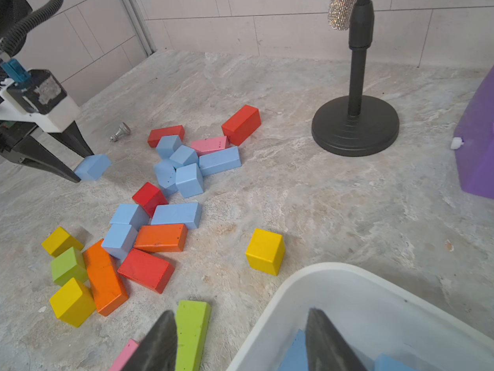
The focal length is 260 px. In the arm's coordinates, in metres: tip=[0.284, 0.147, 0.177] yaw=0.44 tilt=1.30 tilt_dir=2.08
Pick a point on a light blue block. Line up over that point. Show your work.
Light blue block: pixel (169, 214)
Going straight down, the gripper lands: below the picture
Offset right in the picture ≈ -0.135 m
Offset up in the picture ≈ 0.183 m
Picture right, in the arm's axes = (cos(yaw), sin(yaw)) = (cos(0.44), sin(0.44)) = (0.905, 0.426)
Picture up, in the arm's axes = (-sin(yaw), cos(yaw)) = (-0.426, 0.905)
Move = offset right × picture right + offset up × picture up = -0.135 × (0.905, 0.426) + 0.183 × (-0.426, 0.905) = (-0.200, 0.108) m
Goal = tip + move = (0.284, 0.147) + (-0.200, 0.108) = (0.084, 0.255) m
Distance to move = √((-0.200)² + 0.108²) = 0.227 m
Lined up already (within 0.02 m)? 0.227 ≥ 0.02, so no
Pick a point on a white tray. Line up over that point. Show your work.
White tray: pixel (384, 320)
Going straight down, the gripper lands: below the picture
Offset right in the picture ≈ 0.080 m
Offset up in the picture ≈ 0.043 m
Picture right, in the arm's axes = (cos(yaw), sin(yaw)) = (cos(0.44), sin(0.44)) = (0.905, 0.426)
Picture up, in the arm's axes = (-sin(yaw), cos(yaw)) = (-0.426, 0.905)
Move = offset right × picture right + offset up × picture up = 0.080 × (0.905, 0.426) + 0.043 × (-0.426, 0.905) = (0.054, 0.073) m
Goal = tip + move = (0.284, 0.147) + (0.054, 0.073) = (0.338, 0.220) m
Distance to move = √(0.054² + 0.073²) = 0.091 m
Lined up already (within 0.02 m)? 0.091 ≥ 0.02, so no
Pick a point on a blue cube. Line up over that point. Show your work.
Blue cube: pixel (190, 188)
Going straight down, the gripper lands: below the picture
Offset right in the picture ≈ -0.111 m
Offset up in the picture ≈ 0.220 m
Picture right, in the arm's axes = (cos(yaw), sin(yaw)) = (cos(0.44), sin(0.44)) = (0.905, 0.426)
Picture up, in the arm's axes = (-sin(yaw), cos(yaw)) = (-0.426, 0.905)
Move = offset right × picture right + offset up × picture up = -0.111 × (0.905, 0.426) + 0.220 × (-0.426, 0.905) = (-0.194, 0.152) m
Goal = tip + move = (0.284, 0.147) + (-0.194, 0.152) = (0.090, 0.299) m
Distance to move = √((-0.194)² + 0.152²) = 0.246 m
Lined up already (within 0.02 m)? 0.246 ≥ 0.02, so no
